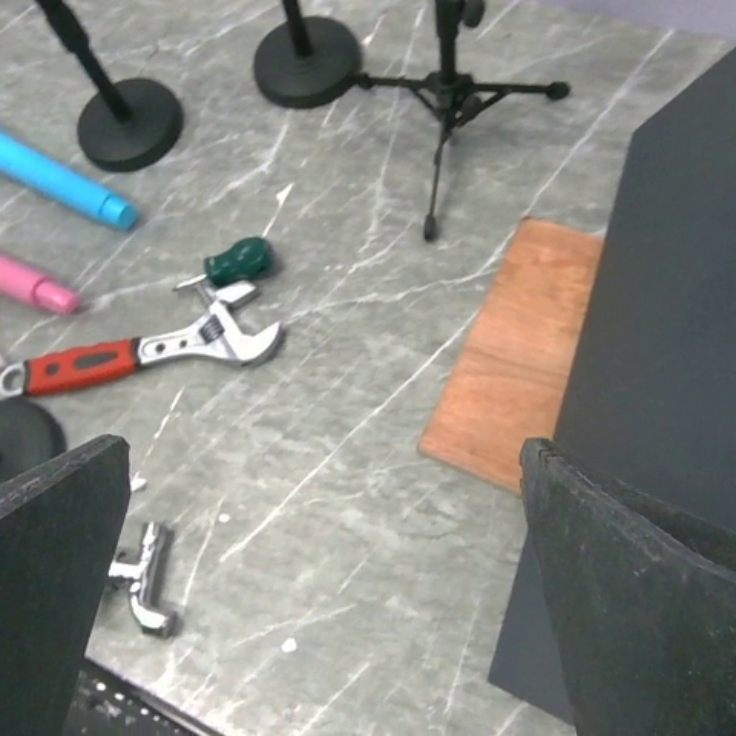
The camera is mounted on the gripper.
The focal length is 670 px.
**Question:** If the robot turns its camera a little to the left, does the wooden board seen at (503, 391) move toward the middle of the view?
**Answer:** no

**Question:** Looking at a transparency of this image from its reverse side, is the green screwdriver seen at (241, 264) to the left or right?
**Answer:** right

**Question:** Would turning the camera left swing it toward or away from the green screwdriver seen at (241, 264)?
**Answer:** toward

